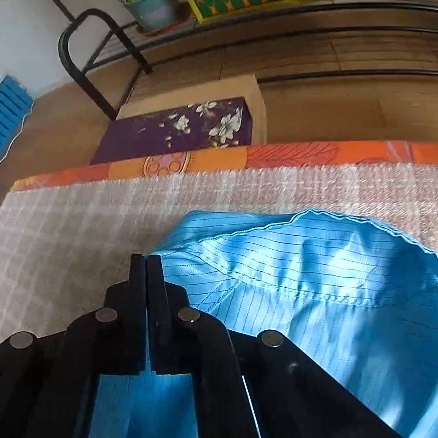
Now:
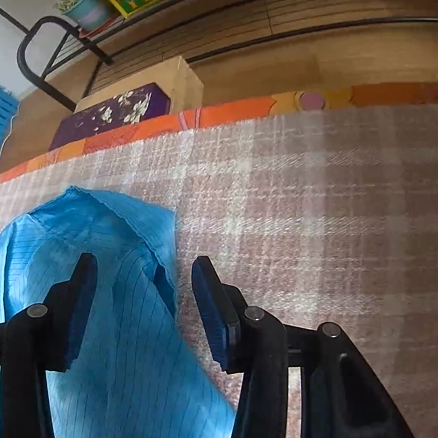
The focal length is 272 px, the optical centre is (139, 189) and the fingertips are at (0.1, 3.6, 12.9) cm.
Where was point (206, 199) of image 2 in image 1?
out of view
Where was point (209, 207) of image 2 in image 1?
out of view
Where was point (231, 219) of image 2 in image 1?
out of view
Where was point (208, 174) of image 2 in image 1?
out of view
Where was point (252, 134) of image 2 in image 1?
out of view
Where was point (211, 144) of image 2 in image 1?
[431, 183]
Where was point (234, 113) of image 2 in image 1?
out of view
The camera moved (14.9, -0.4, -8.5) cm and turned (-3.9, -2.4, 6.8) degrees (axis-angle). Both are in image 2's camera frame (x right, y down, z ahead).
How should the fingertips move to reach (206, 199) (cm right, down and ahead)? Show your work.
In image 1: out of view, so can't triangulate
Depth ~ 15.7 cm
Right of the camera = (x - centre x) * depth / focal length = (206 - 139) * 15.7 / 272 = 3.9 cm
Down from the camera = (y - centre y) * depth / focal length = (199 - 189) * 15.7 / 272 = 0.6 cm
From the fingertips = (right, down, depth) - fingertips = (3.9, 0.6, 15.7) - (0.1, 3.6, 12.9) = (3.8, -3.0, 2.8) cm
Would the fingertips close on that exact spot? no
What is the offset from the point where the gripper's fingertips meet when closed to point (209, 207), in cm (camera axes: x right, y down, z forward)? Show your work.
In image 1: out of view, so can't triangulate
Depth ~ 15.3 cm
Right of the camera = (x - centre x) * depth / focal length = (209 - 139) * 15.3 / 272 = 3.9 cm
Down from the camera = (y - centre y) * depth / focal length = (207 - 189) * 15.3 / 272 = 1.0 cm
From the fingertips = (right, down, depth) - fingertips = (3.9, 1.0, 15.3) - (0.1, 3.6, 12.9) = (3.8, -2.6, 2.4) cm
Would the fingertips close on that exact spot? no
